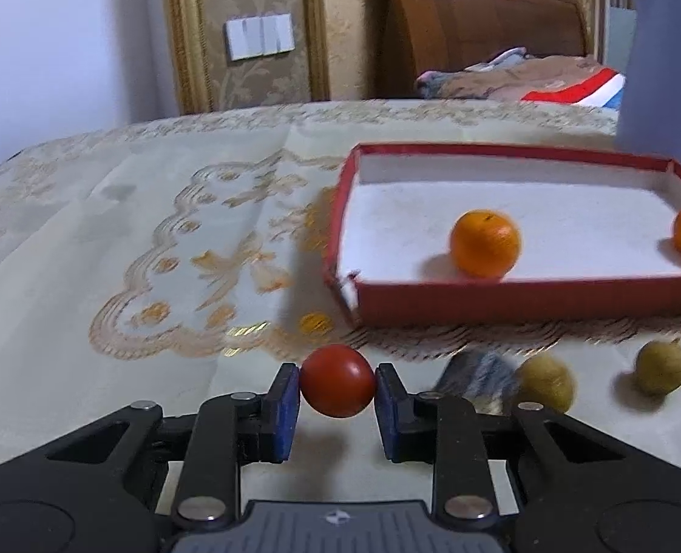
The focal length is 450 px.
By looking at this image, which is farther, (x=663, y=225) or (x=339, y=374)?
(x=663, y=225)

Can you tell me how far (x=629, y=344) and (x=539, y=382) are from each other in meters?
0.082

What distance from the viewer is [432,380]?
0.202 meters

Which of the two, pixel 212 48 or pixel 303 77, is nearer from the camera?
pixel 212 48

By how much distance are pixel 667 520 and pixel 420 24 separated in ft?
4.369

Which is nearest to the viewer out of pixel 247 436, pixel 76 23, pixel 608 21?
pixel 247 436

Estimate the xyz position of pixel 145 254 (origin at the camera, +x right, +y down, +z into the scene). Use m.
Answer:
(-0.139, -0.015, 0.305)

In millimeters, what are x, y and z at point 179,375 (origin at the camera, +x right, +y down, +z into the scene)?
(-78, 49, 209)

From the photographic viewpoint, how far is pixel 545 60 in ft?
4.852

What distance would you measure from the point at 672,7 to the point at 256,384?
1.772ft

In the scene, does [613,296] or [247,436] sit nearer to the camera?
[247,436]

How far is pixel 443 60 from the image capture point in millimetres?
1235

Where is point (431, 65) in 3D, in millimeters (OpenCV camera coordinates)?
(261, -603, 1186)

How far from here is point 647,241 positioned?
0.944 ft

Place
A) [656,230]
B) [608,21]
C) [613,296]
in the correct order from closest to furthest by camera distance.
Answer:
[613,296]
[656,230]
[608,21]

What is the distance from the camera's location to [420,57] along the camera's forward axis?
114.7cm

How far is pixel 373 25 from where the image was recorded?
116.7cm

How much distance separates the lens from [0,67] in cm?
60.5

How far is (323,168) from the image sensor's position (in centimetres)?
41.8

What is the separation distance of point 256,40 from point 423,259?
2.720 ft

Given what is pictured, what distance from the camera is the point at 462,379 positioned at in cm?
16.3

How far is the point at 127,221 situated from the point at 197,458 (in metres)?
0.327

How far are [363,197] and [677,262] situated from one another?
0.249 metres
